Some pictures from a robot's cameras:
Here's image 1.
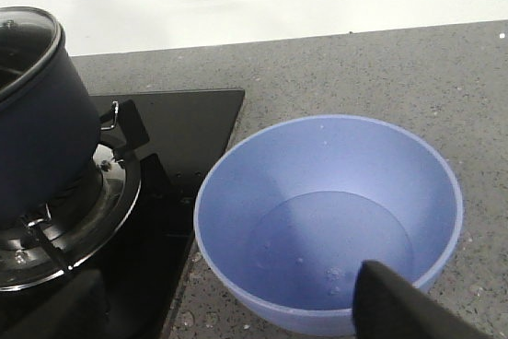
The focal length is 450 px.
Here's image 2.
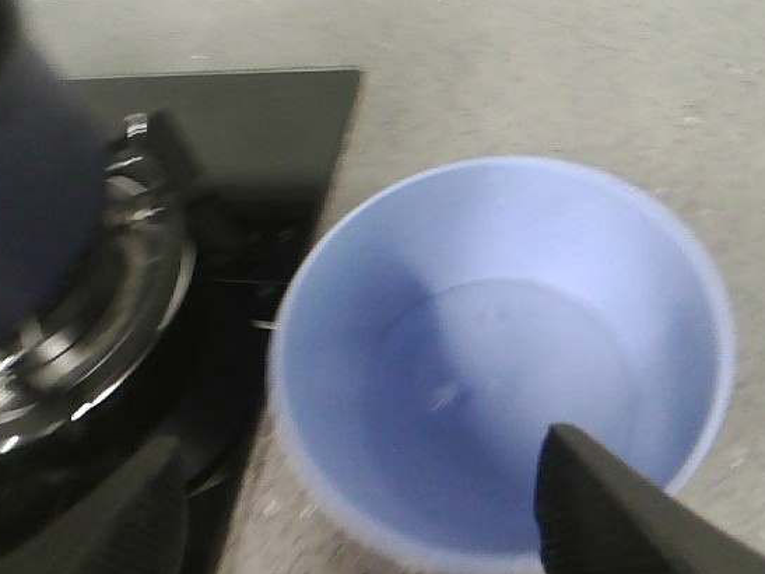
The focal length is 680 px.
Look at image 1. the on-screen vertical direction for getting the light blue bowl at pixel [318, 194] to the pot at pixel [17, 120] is up
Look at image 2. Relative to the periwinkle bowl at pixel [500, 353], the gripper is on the left.
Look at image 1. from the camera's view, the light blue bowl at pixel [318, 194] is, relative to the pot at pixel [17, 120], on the right.
